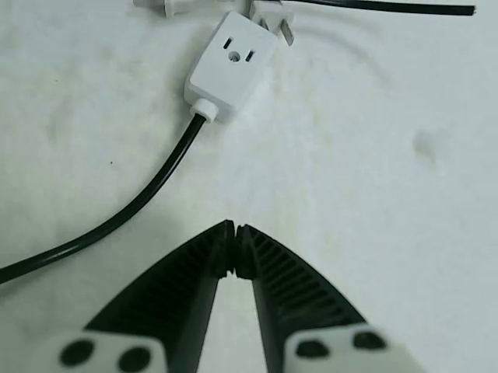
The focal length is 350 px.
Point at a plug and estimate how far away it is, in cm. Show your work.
Pixel: (222, 81)
Opposite edges: (201, 54), (255, 86)
Apparent size = √((255 − 201)² + (86 − 54)²) = 63 px
True size ≈ 2.8 cm
Depth = focal length × true size / apparent size = 350 × 2.8 / 63 = 15.6 cm
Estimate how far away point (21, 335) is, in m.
0.132
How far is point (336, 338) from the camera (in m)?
0.076
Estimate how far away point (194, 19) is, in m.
0.185
